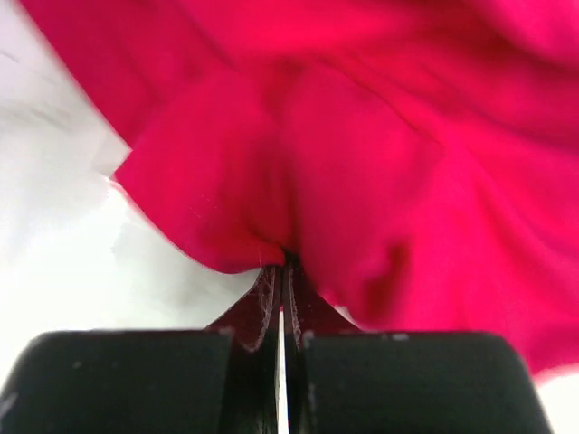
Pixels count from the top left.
Q1. Point (x=111, y=117) from point (x=471, y=206), distance, in millimetres? Tell me briefly.
A1. Roughly 150 millimeters in a straight line.

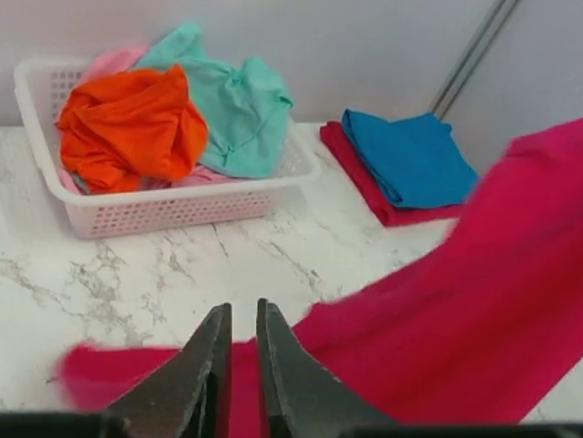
Q2. Point (x=55, y=170) from point (x=78, y=135), distance, in millimetres? Tell me briefly.
A2. Roughly 87 millimeters in a straight line.

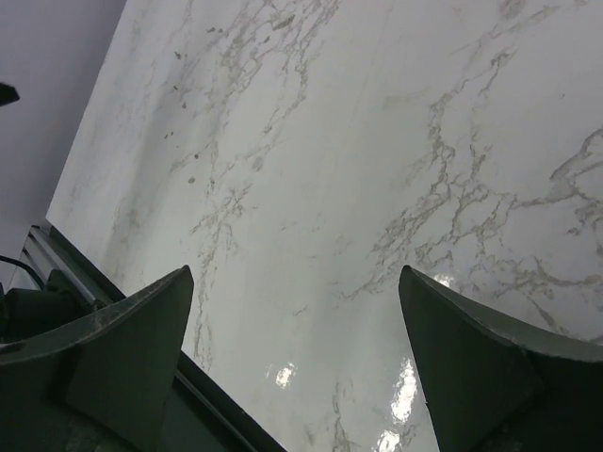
Q3. Point (x=589, y=243) from point (x=502, y=338), distance, in millimetres? Tell me briefly.
A3. Roughly 107 millimeters in a straight line.

